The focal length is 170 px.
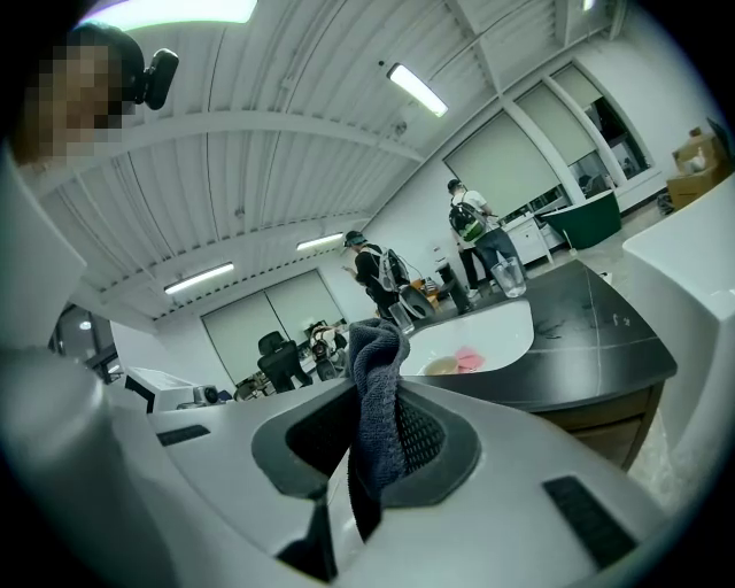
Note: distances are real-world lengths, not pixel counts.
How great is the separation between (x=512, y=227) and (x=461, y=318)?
2.65 meters

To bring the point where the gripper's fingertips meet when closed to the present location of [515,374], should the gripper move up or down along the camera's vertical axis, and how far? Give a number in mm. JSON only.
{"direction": "down", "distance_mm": 73}

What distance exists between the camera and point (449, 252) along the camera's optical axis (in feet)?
11.05

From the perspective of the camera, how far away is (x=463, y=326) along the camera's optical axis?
49.8 centimetres

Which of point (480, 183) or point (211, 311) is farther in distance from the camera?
point (211, 311)

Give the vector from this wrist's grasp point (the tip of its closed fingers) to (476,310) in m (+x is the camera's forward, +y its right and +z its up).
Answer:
(0.404, 0.355, -0.007)

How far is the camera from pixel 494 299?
0.50 m

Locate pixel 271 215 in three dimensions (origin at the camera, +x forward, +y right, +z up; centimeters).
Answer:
(244.6, -156.9, 123.9)

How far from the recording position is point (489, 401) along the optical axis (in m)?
0.19

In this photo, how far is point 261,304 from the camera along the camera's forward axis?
156.36 inches

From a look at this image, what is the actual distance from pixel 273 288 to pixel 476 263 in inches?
185.08

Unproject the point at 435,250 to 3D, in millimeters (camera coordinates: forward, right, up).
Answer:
(3459, 1403, 867)

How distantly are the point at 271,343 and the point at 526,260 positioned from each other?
12.113 ft

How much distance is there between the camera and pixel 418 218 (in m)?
3.58

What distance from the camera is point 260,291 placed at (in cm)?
401.3

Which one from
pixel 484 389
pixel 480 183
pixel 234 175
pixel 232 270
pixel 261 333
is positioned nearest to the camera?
pixel 484 389

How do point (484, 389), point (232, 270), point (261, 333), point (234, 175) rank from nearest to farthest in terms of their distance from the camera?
point (484, 389), point (234, 175), point (232, 270), point (261, 333)

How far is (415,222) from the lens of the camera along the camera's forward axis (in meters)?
3.65

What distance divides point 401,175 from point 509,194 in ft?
7.10

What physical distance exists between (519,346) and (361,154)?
9.820 feet

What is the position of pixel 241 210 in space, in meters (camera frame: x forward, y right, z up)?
(1.949, -1.757, 1.126)

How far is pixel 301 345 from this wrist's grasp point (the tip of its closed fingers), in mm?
4685

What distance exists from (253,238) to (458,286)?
120.16 inches

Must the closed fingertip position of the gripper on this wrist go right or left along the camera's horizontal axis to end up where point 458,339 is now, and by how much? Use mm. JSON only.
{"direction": "right", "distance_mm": 272}

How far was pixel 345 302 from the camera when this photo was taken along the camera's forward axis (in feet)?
16.94

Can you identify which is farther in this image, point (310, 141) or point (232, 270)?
point (232, 270)

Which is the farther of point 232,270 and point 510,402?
point 232,270
